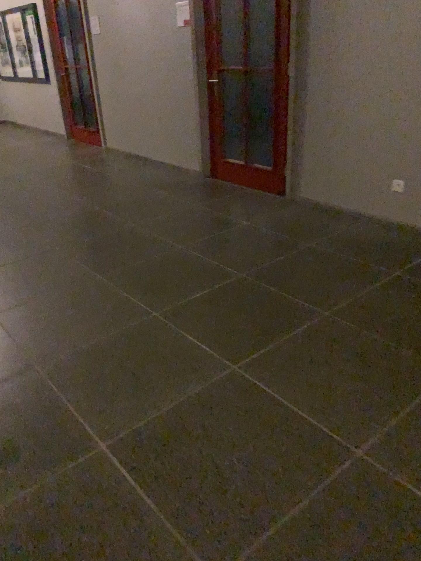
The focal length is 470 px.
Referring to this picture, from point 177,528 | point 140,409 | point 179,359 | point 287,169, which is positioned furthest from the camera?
point 287,169

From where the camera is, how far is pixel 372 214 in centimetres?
372

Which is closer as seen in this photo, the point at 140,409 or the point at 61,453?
the point at 61,453

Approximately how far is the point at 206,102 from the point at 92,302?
9.89 ft

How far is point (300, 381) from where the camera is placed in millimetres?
2072

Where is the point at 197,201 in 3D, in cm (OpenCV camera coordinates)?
(-12, -69, 444)

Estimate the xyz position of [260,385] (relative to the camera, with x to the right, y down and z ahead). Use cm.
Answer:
(23, 49, 206)

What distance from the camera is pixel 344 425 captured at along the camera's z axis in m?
1.83

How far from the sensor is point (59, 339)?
8.11 feet

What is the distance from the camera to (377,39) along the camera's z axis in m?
3.24

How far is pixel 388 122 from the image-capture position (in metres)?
3.37

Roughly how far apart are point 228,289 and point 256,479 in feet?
4.58

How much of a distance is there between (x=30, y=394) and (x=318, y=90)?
3091mm

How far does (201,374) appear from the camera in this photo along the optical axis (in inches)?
84.6

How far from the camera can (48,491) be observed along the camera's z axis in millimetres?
1621

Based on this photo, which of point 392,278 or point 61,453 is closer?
point 61,453

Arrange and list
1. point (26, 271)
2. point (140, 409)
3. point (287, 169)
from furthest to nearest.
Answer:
point (287, 169)
point (26, 271)
point (140, 409)

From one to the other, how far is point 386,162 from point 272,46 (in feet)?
4.80

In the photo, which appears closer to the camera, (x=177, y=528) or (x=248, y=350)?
(x=177, y=528)

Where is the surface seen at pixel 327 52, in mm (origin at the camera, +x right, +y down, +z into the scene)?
(897, -1699, 3566)

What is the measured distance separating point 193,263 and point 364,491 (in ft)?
6.44

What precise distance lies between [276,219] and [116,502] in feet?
9.19

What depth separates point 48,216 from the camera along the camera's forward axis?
4305 mm
